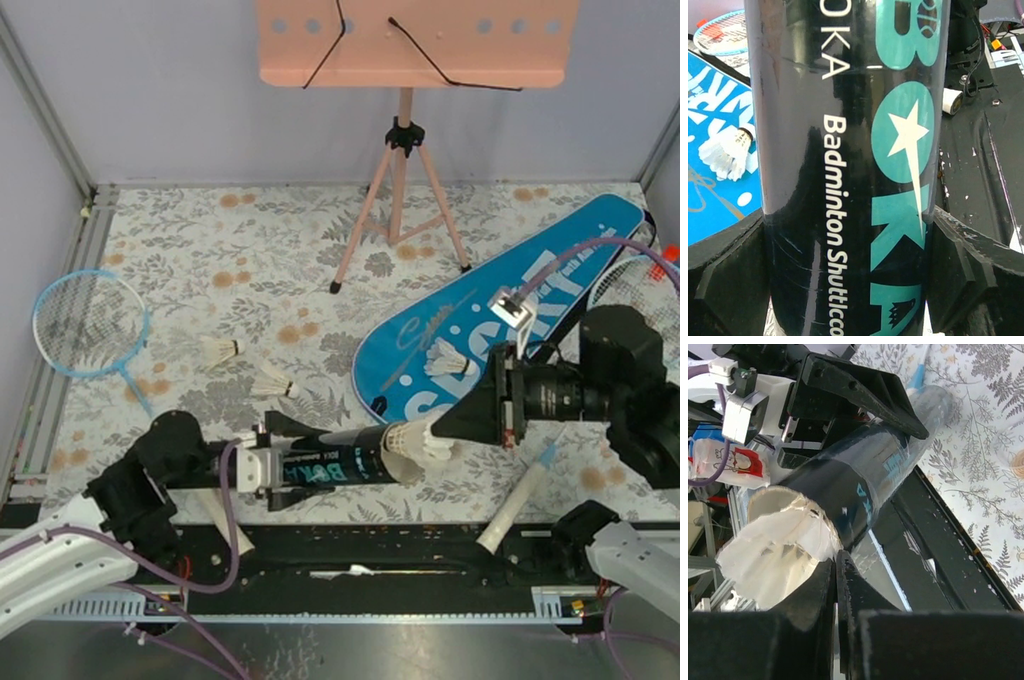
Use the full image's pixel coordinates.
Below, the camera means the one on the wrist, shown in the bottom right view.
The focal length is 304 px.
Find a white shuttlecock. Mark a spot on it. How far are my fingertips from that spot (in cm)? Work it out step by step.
Where the fingertips would meet: at (837, 552), depth: about 14.9 cm
White shuttlecock: at (773, 550), depth: about 15.4 cm
Ahead = object depth - fingertip depth = 15.4 - 14.9 = 0.5 cm
Right of the fingertips: about -3.2 cm
Down from the fingertips: about -0.1 cm
Straight-line distance = sqrt(ahead^2 + right^2 + down^2) = sqrt(0.5^2 + (-3.2)^2 + (-0.1)^2) = 3.2 cm
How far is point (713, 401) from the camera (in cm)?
57.9
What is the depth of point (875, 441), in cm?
23.8
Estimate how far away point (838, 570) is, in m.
0.11
